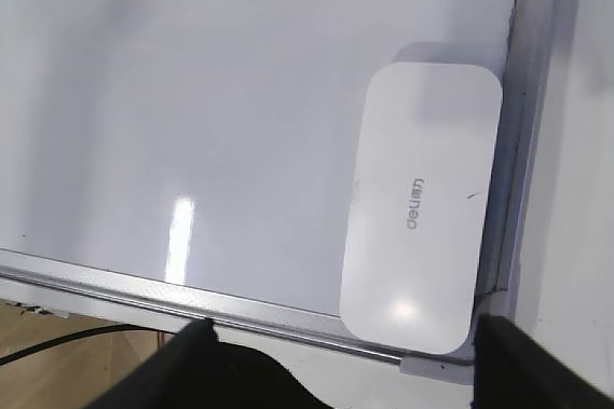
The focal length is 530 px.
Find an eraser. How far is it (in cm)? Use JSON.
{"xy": [424, 206], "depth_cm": 23.5}
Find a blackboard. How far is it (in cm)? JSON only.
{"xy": [161, 162], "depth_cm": 30.9}
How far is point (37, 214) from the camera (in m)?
0.33
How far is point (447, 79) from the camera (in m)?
0.24
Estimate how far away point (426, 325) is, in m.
0.24
